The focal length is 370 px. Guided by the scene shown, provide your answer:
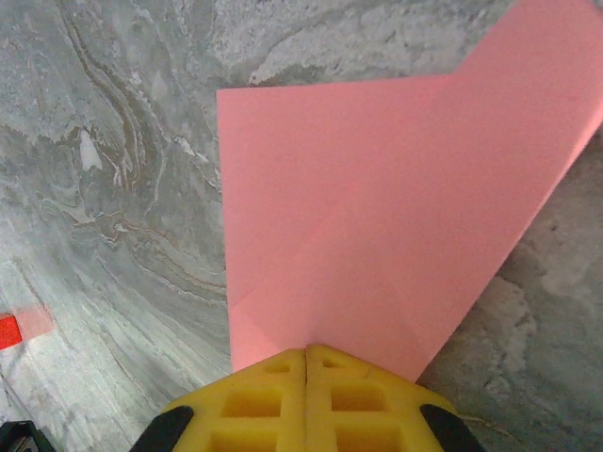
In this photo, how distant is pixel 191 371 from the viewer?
142 mm

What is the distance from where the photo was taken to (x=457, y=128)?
0.060 metres

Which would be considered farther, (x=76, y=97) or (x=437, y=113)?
(x=76, y=97)

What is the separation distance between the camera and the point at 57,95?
170 millimetres

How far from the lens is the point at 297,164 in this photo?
0.275 ft

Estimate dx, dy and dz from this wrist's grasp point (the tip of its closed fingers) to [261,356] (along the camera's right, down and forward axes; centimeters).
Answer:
(-1.3, 0.3, 1.5)

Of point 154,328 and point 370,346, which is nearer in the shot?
point 370,346

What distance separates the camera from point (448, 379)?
71 millimetres

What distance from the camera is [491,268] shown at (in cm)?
6.1

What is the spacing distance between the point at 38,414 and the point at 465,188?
0.550 metres

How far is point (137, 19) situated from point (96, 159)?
0.067 metres

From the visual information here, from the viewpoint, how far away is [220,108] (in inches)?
3.81

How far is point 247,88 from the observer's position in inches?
3.49

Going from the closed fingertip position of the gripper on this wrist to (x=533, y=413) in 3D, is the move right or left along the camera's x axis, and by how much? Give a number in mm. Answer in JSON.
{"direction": "right", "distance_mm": 38}

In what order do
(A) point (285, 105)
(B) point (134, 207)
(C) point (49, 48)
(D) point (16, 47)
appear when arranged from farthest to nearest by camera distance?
(D) point (16, 47)
(C) point (49, 48)
(B) point (134, 207)
(A) point (285, 105)

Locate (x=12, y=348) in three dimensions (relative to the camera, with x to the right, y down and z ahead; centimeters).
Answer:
(-35.6, 15.0, 44.7)

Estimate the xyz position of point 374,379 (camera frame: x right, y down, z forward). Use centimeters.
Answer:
(1.4, 3.0, 7.3)

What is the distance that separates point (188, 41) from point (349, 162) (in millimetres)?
61

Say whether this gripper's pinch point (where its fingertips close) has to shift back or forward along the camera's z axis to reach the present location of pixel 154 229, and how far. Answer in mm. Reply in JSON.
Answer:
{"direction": "forward", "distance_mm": 42}

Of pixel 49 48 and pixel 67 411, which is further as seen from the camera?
pixel 67 411

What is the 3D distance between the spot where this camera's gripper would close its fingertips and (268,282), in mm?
23

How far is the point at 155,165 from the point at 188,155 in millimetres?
21

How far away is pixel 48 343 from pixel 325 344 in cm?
31.4

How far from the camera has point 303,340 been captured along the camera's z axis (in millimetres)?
94

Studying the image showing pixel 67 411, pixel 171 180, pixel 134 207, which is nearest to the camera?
pixel 171 180

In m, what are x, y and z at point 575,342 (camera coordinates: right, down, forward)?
(0.042, 0.018, 0.056)

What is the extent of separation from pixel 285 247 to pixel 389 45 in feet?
0.165
